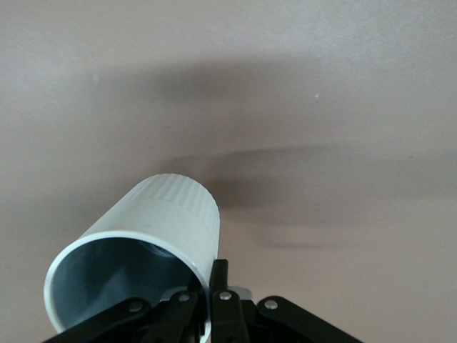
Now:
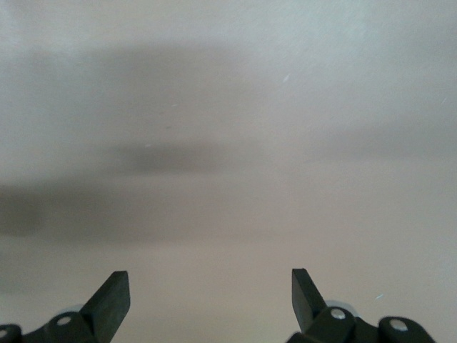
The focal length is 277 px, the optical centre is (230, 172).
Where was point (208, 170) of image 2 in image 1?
[46, 195]
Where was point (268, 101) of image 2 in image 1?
[83, 110]
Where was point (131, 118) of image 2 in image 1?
out of view
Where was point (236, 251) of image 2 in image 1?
hidden
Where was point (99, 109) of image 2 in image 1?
out of view
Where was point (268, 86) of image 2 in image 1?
[77, 92]
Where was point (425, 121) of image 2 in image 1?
[294, 126]
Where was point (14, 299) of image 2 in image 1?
out of view
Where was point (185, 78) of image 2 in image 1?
out of view
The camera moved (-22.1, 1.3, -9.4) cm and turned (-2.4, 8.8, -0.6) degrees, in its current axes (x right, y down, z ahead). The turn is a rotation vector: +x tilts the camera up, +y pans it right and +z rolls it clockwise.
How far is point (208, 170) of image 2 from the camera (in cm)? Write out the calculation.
Same point in image 1: (46, 195)
Lens distortion: small
Corrected for the turn = (46, 195) rotated by (2.4, -8.8, 0.6) degrees = (-22, 183)
Disparity in x = -22 - 208 = -230 px
Pixels from centre = -22 - 230 = -252 px
Depth = (focal length * move right - pixels from centre * move ahead) / disparity = (277 * (-22.1) - (-252) * (-9.4)) / (-230) = (-6121.7 - 2368.8) / (-230) = -8490.5 / (-230) = 36.9 cm
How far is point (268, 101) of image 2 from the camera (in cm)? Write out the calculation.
Same point in image 1: (83, 110)
Lens distortion: small
Corrected for the turn = (83, 110) rotated by (2.4, -8.8, 0.6) degrees = (22, 89)
Disparity in x = 22 - 268 = -246 px
Pixels from centre = 22 - 230 = -208 px
Depth = (focal length * move right - pixels from centre * move ahead) / disparity = (277 * (-22.1) - (-208) * (-9.4)) / (-246) = (-6121.7 - 1955.2) / (-246) = -8076.9 / (-246) = 32.8 cm
